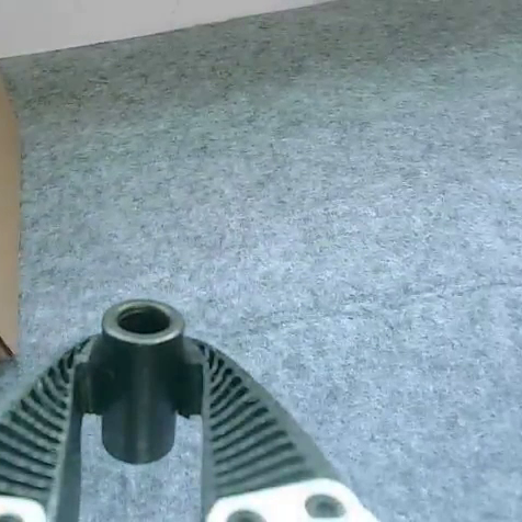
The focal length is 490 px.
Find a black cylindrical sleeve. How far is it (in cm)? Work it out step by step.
Position in the image: (138, 381)
Opposite edges: (132, 462), (141, 301)
Size in the image = sqrt((141 - 132)**2 + (462 - 301)**2) = 161 px
Physical size ~ 3.9 cm
Distance = focal length * physical size / size in the image = 490 * 3.9 / 161 = 11.9 cm
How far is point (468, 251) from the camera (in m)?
0.267
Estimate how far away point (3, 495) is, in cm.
7.7
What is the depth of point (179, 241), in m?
0.283
